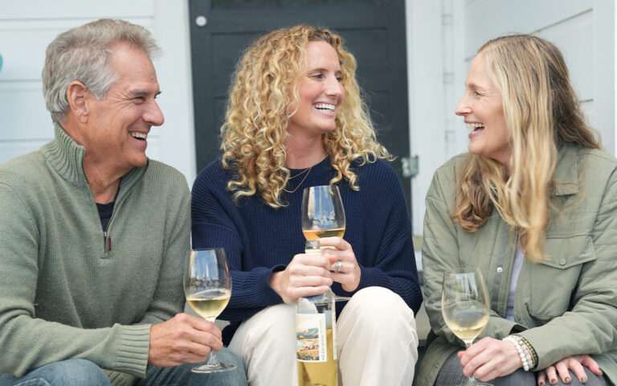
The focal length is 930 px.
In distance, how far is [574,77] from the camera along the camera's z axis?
361cm

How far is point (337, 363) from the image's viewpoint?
101 inches

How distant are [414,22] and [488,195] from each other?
96.7 inches

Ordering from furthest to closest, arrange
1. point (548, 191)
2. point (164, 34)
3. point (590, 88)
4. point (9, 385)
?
point (164, 34), point (590, 88), point (548, 191), point (9, 385)

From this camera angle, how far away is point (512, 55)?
2779 mm

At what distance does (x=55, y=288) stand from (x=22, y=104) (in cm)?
265

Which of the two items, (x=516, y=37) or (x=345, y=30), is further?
(x=345, y=30)

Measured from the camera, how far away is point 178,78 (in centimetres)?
495

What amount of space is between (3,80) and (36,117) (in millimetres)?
257

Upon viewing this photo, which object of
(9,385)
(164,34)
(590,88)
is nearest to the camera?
(9,385)

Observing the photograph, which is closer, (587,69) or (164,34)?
(587,69)

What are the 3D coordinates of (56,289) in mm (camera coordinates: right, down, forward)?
(-681, 262, 2516)

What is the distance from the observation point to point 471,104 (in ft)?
9.20

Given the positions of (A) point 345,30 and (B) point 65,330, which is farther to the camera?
(A) point 345,30

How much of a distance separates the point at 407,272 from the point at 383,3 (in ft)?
8.00

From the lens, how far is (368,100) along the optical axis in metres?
5.07

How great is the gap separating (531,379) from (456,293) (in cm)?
44

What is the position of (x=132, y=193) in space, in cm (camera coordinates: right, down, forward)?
(-51, 0, 271)

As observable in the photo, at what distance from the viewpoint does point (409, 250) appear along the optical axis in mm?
3000

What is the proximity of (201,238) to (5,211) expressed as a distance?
720 mm

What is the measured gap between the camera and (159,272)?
2727 mm

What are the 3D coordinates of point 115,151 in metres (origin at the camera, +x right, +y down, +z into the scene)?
(-0.55, -0.12, 2.66)

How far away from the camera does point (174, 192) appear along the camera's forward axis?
280cm
